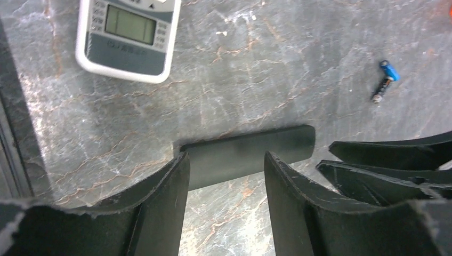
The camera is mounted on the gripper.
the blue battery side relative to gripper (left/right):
right
